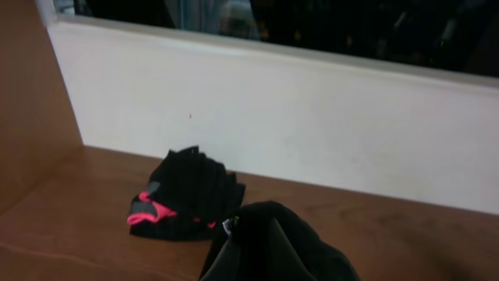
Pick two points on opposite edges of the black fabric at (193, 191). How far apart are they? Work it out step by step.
True size ≈ 22.1 cm
Opposite edges: (156, 238), (217, 162)
Size in the image = sqrt((217 - 156)^2 + (238 - 162)^2) = 97 px
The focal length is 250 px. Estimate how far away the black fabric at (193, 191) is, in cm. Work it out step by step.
Distance = focal length * true size / size in the image = 250 * 22.1 / 97 = 57.0 cm
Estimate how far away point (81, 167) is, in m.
0.725
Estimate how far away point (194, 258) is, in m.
0.544
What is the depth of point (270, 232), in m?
0.079
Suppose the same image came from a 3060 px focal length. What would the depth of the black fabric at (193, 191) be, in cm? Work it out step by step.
Distance = focal length * true size / size in the image = 3060 * 22.1 / 97 = 697.2 cm
